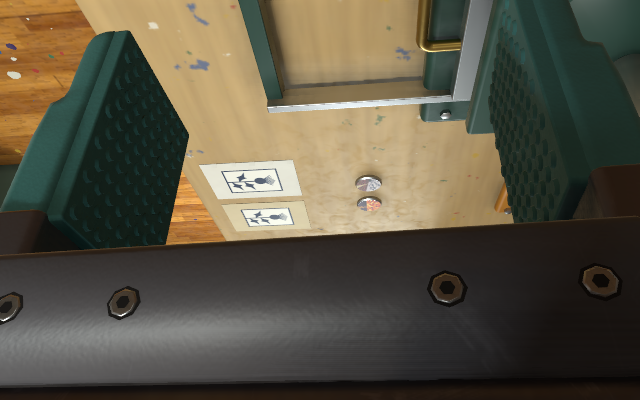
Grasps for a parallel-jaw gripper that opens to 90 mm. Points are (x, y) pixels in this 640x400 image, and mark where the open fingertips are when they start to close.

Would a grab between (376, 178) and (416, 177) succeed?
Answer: No

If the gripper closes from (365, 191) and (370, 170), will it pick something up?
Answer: Yes

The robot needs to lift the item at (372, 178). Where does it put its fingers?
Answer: [[348, 182], [388, 180]]

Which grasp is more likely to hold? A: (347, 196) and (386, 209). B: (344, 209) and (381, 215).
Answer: A

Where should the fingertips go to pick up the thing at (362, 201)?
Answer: [[358, 210], [380, 193]]

